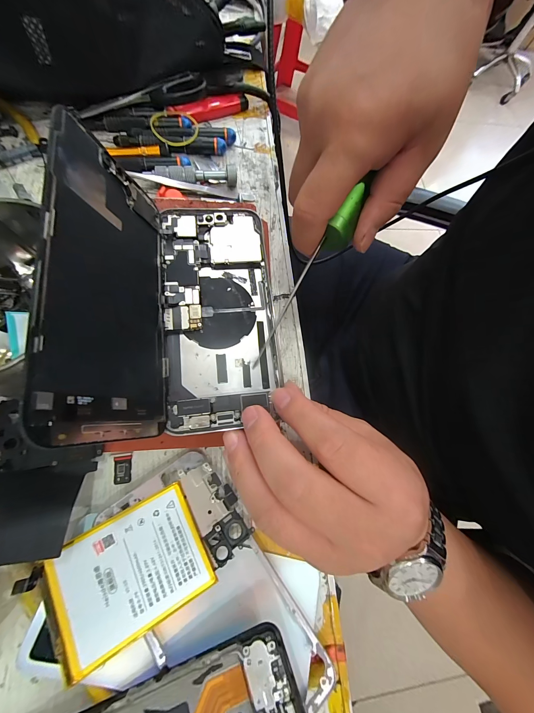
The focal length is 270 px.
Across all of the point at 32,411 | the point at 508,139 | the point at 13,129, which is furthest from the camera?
the point at 508,139

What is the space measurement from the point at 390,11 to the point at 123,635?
33.0 cm

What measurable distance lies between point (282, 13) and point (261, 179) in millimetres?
1403

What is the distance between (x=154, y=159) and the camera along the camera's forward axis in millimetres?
254

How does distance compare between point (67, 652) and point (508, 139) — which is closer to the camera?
point (67, 652)

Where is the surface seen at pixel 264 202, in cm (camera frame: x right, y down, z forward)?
(-0.2, -15.4, 26.8)

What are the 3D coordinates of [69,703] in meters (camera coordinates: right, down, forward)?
(-0.102, 0.180, 0.141)

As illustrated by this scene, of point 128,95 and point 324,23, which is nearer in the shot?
point 128,95

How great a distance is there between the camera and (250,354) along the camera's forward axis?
0.592ft

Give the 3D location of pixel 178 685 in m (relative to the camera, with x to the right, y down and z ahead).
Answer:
(-0.045, 0.166, 0.137)

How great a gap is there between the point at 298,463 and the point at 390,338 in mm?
257

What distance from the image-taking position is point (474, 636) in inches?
7.31

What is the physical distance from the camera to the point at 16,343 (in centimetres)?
13.9

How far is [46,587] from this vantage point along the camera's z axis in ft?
0.483

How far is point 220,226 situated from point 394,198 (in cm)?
11.8

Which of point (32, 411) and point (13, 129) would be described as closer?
point (32, 411)

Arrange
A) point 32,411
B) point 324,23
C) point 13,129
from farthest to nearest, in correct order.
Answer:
1. point 324,23
2. point 13,129
3. point 32,411

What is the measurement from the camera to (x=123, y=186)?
15.7 centimetres

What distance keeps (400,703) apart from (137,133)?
1411 millimetres

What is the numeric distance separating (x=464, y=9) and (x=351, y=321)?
1.111 ft

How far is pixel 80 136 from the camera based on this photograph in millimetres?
134

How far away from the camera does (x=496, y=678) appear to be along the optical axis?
0.656 ft

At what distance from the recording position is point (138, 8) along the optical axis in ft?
0.815
